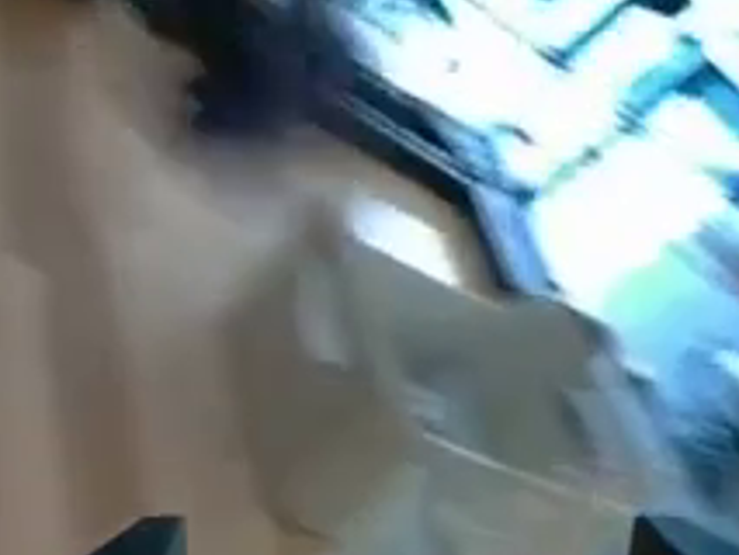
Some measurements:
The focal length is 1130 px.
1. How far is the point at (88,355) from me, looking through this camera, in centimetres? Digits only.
43.5
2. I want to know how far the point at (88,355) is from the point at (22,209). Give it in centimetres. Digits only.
7.1
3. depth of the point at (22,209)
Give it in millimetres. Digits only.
460
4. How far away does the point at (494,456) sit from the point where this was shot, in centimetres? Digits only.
60.7
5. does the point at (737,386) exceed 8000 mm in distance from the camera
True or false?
False.
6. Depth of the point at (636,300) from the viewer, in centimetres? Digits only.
381.9
